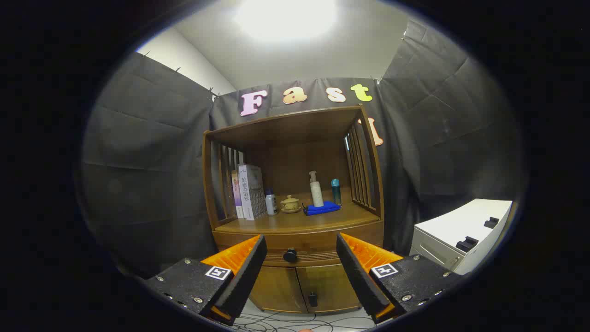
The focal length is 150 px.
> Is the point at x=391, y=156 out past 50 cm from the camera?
Yep.
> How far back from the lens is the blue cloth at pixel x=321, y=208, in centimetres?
56.3
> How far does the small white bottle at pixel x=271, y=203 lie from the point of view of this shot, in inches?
24.1
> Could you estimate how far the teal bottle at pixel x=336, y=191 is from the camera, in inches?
24.9
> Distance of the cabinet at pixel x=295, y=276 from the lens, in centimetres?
35.8
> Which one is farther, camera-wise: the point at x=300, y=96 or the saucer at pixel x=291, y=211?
point at x=300, y=96
